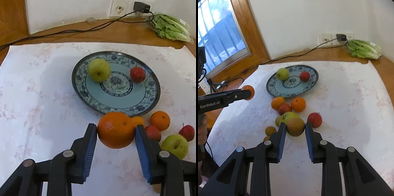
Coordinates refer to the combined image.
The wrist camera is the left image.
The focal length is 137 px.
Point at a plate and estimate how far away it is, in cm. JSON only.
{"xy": [144, 106], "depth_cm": 24.2}
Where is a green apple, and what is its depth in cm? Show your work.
Position in the image: (98, 70)
Edge pixels: (94, 59), (103, 81)
Apparent span = √((103 − 94)² + (81 − 59)²) = 24 px
True span ≈ 4.5 cm
Depth = focal length × true span ÷ apparent span = 137 × 4.5 ÷ 24 = 25.7 cm
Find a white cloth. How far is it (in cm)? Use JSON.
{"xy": [31, 118], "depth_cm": 19.2}
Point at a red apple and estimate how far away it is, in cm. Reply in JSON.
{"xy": [137, 74], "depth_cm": 26.8}
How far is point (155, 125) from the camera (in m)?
0.211
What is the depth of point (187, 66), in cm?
38.2
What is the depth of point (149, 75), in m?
0.296
